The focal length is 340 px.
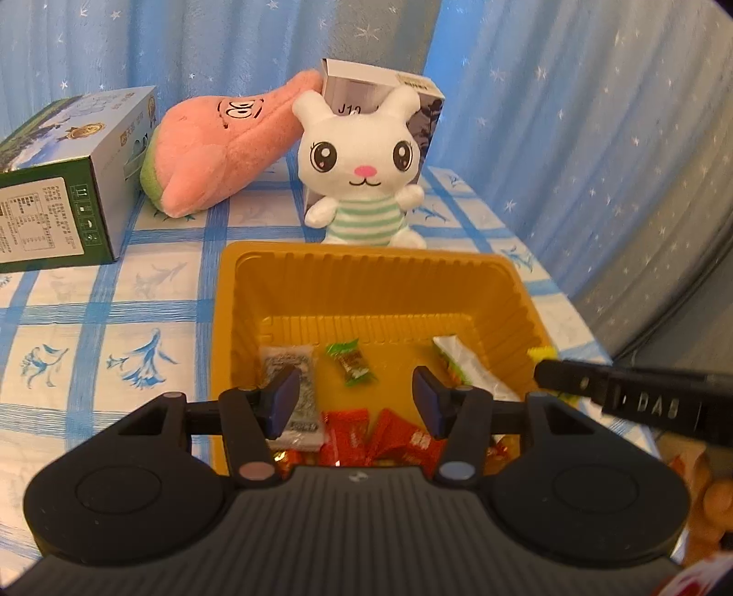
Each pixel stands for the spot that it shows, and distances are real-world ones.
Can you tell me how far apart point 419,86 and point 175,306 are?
34.1 cm

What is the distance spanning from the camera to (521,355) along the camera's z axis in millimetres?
284

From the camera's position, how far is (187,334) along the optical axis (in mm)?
269

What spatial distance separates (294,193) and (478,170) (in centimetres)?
39.4

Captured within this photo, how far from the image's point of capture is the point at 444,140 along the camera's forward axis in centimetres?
60.5

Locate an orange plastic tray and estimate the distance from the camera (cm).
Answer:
[367, 275], 29.2 cm

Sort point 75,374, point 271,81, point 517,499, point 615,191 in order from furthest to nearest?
1. point 615,191
2. point 271,81
3. point 75,374
4. point 517,499

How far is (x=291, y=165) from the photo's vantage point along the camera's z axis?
0.497 meters

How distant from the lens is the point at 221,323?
210 mm

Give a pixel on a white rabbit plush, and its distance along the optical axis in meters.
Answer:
[362, 174], 0.302 meters

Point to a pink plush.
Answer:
(216, 151)

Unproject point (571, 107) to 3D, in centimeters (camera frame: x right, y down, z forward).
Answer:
(41.9, -35.8, 50.2)

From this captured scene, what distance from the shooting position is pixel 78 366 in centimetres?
21.5

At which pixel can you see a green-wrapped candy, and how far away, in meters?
(351, 362), 0.269 meters

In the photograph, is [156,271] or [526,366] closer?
[526,366]

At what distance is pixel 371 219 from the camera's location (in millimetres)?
327

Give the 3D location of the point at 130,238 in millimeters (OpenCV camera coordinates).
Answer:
(-259, -59, 326)

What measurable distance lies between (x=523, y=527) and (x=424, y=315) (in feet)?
0.981

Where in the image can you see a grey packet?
[307, 397]

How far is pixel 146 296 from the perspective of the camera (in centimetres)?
28.3

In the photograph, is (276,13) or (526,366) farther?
(276,13)

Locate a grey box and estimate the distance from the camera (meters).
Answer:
(360, 92), 0.313 meters

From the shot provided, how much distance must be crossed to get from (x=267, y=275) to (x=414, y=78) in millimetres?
290
